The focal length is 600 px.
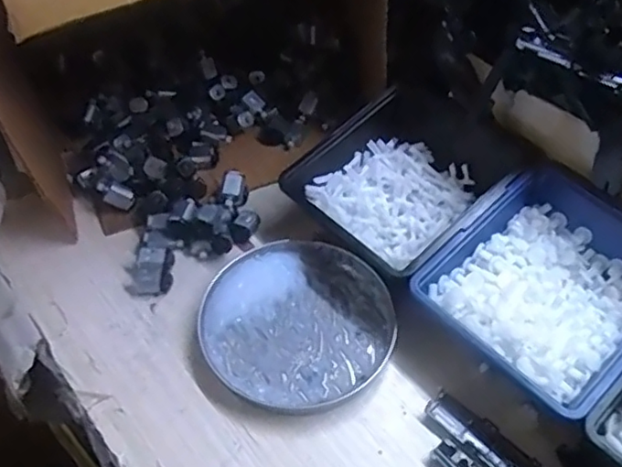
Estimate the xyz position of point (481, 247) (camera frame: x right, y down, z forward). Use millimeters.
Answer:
(131, 11, 459)

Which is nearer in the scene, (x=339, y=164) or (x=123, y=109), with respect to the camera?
(x=339, y=164)

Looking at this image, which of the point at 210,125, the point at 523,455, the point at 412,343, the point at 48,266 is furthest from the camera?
the point at 210,125

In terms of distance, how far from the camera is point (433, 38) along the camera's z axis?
0.515m

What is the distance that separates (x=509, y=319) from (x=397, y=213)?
141 mm

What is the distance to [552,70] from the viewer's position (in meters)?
0.438

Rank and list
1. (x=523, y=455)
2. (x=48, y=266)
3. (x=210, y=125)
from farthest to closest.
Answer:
(x=210, y=125) → (x=48, y=266) → (x=523, y=455)

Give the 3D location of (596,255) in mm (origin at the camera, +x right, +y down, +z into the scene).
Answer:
(225, 18, 465)

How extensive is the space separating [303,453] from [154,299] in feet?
0.560

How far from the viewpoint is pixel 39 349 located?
1.478ft

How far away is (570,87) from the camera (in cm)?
43.7

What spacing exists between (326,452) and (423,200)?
227mm

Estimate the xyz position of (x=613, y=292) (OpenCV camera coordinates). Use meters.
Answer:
(0.229, 0.045, 0.447)

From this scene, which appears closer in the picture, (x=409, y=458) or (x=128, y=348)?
(x=409, y=458)

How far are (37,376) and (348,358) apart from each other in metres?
0.228

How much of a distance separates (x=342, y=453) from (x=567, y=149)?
294 millimetres

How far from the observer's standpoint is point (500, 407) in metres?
0.416

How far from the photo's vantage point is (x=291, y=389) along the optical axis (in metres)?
0.432

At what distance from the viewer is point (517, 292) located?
0.440 m

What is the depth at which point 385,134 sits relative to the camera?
1.797 feet

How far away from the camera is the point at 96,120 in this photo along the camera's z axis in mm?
585

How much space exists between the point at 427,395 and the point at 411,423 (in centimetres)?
2.3

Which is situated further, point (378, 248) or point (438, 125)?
point (438, 125)
